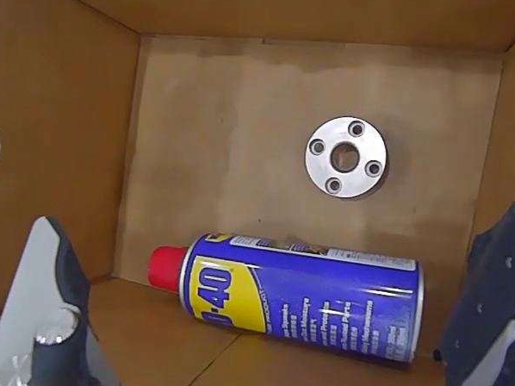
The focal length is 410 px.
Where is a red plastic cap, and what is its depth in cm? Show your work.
Position in the image: (164, 272)
Endpoints: (160, 288), (169, 247)
Apparent span = √((169 − 160)² + (288 − 247)²) = 42 px
Physical span ≈ 3.0 cm
Distance = focal length × physical span ÷ apparent span = 410 × 3.0 ÷ 42 = 29.3 cm
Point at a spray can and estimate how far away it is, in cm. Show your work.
Position in the image: (350, 301)
Endpoints: (278, 337), (292, 243)
Apparent span = √((292 − 278)² + (337 − 243)²) = 95 px
Physical span ≈ 6.1 cm
Distance = focal length × physical span ÷ apparent span = 410 × 6.1 ÷ 95 = 26.3 cm
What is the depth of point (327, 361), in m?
0.259
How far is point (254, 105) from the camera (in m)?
0.322
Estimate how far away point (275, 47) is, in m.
0.315
